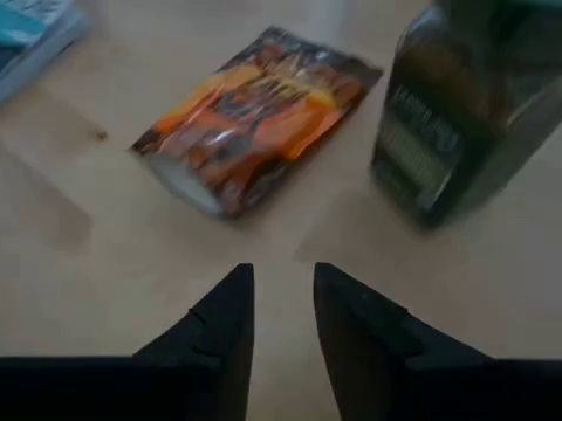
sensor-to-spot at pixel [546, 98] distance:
10 centimetres
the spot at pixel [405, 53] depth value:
12 centimetres
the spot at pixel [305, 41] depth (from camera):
23 centimetres
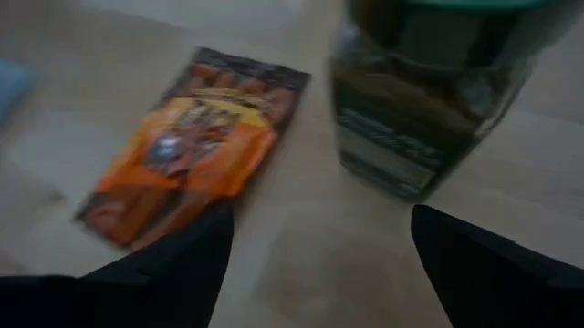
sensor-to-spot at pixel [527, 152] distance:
13 centimetres
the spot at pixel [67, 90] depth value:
21 centimetres
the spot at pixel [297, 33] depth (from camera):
18 centimetres
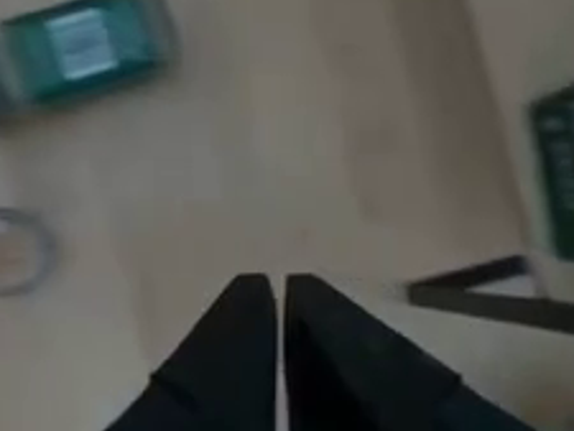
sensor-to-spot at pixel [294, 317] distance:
9 centimetres
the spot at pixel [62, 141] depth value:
41 centimetres
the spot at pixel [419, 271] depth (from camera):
44 centimetres
